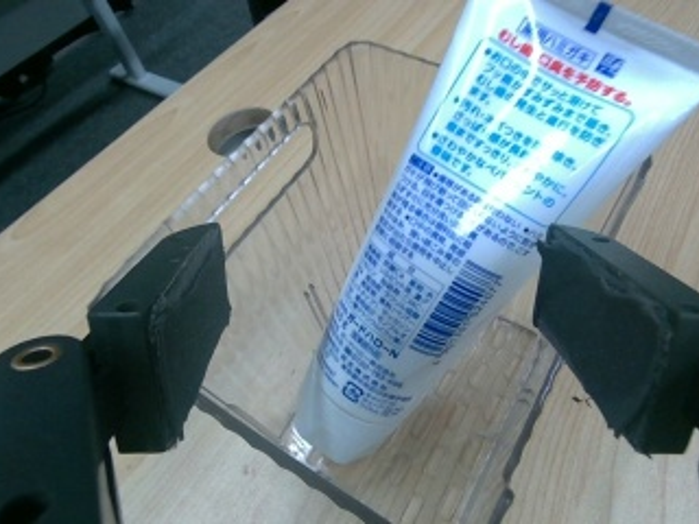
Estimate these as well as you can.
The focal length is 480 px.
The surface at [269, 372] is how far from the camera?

about 20.6 cm

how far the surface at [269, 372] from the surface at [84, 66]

about 176.2 cm

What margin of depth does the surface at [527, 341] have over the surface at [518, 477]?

about 3.0 cm

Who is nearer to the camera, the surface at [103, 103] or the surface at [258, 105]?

the surface at [258, 105]

